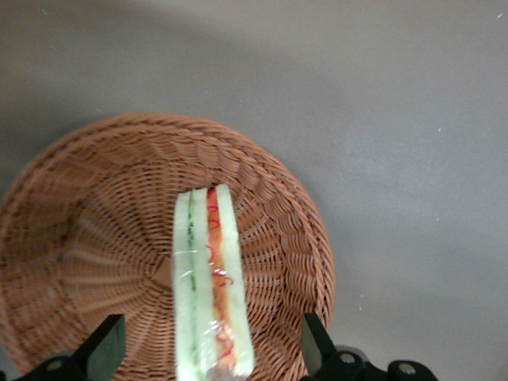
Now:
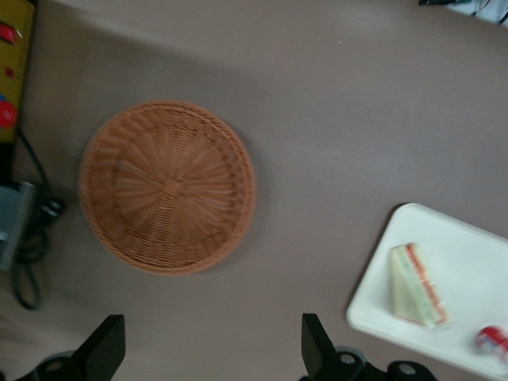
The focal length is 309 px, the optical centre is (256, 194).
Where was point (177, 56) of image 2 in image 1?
[190, 28]
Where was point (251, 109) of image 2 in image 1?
[323, 134]
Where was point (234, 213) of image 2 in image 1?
[286, 324]
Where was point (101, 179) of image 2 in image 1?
[37, 258]
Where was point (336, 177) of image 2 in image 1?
[464, 258]
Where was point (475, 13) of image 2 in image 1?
out of view
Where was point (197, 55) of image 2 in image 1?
[227, 28]
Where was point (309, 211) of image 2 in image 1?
[412, 315]
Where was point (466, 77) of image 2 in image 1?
out of view
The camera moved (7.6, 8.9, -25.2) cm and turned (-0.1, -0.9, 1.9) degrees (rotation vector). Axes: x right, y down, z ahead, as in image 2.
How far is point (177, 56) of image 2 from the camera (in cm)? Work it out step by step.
In image 1: (190, 28)
Lens distortion: small
Corrected for the turn = (190, 28) rotated by (0.1, 0.9, -1.9) degrees = (190, 30)
Shift in y = 30 - 56 = -26 px
Pixels from centre = 30 - 194 = -164 px
Depth = (focal length × move down - pixels from centre × move ahead) / shift = (309 × 8.9 - (-164) × (-25.2)) / (-26) = (2750.1 - 4132.8) / (-26) = -1382.7 / (-26) = 53.2 cm
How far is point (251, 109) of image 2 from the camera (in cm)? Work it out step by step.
In image 1: (323, 134)
Lens distortion: small
Corrected for the turn = (323, 134) rotated by (0.1, 0.9, -1.9) degrees = (326, 131)
Shift in x = 326 - 251 = 75 px
Pixels from centre = 326 - 256 = 70 px
Depth = (focal length × move right - pixels from centre × move ahead) / shift = (309 × 7.6 - 70 × (-25.2)) / 75 = (2348.4 - (-1764)) / 75 = 4112.4 / 75 = 54.8 cm
